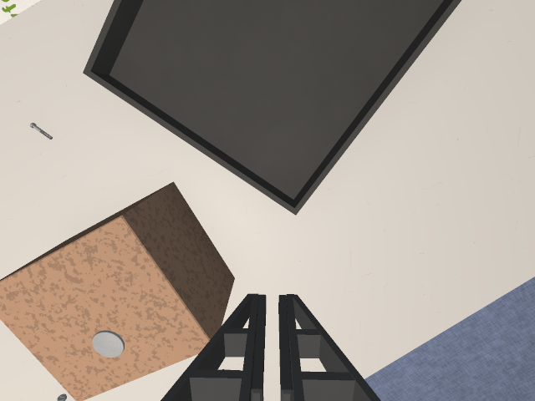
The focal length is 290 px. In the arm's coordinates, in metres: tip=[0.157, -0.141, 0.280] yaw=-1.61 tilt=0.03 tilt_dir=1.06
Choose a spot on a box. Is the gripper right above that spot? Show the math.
Box: pixel (122, 292)
Going straight down, the gripper lands at: (278, 175)
Gap right in the image ≈ -0.107 m
Gap up in the image ≈ -0.065 m
Image right, in the arm's axes = (cos(yaw), sin(yaw)) = (cos(-1.61), sin(-1.61)) = (-0.039, -0.999)
Image up, in the arm's axes = (-sin(yaw), cos(yaw)) = (0.999, -0.039)
Move = gap right × image right + gap up × image up = -0.107 × (-0.039, -0.999) + (-0.065) × (0.999, -0.039) = (-0.061, 0.109) m
Goal = tip + move = (0.157, -0.141) + (-0.061, 0.109) = (0.096, -0.032) m
Distance to move = √((-0.061)² + 0.109²) = 0.125 m
Lined up (within 0.02 m)? 0.125 ≥ 0.02, so no
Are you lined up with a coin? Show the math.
Coin: pixel (108, 343)
Going straight down, the gripper lands at: (278, 175)
Gap right in the image ≈ -0.123 m
Gap up in the image ≈ -0.108 m
Image right, in the arm's axes = (cos(yaw), sin(yaw)) = (cos(-1.61), sin(-1.61)) = (-0.039, -0.999)
Image up, in the arm's axes = (-sin(yaw), cos(yaw)) = (0.999, -0.039)
Move = gap right × image right + gap up × image up = -0.123 × (-0.039, -0.999) + (-0.108) × (0.999, -0.039) = (-0.103, 0.127) m
Goal = tip + move = (0.157, -0.141) + (-0.103, 0.127) = (0.054, -0.014) m
Distance to move = √((-0.103)² + 0.127²) = 0.164 m
Lined up (within 0.02 m)? 0.164 ≥ 0.02, so no
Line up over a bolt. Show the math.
Bolt: pixel (40, 130)
Going straight down, the gripper lands at: (278, 175)
Gap right in the image ≈ -0.215 m
Gap up in the image ≈ 0.039 m
Image right, in the arm's axes = (cos(yaw), sin(yaw)) = (cos(-1.61), sin(-1.61)) = (-0.039, -0.999)
Image up, in the arm's axes = (-sin(yaw), cos(yaw)) = (0.999, -0.039)
Move = gap right × image right + gap up × image up = -0.215 × (-0.039, -0.999) + 0.039 × (0.999, -0.039) = (0.047, 0.213) m
Goal = tip + move = (0.157, -0.141) + (0.047, 0.213) = (0.204, 0.072) m
Distance to move = √(0.047² + 0.213²) = 0.218 m
Lined up already (within 0.02 m)? 0.218 ≥ 0.02, so no
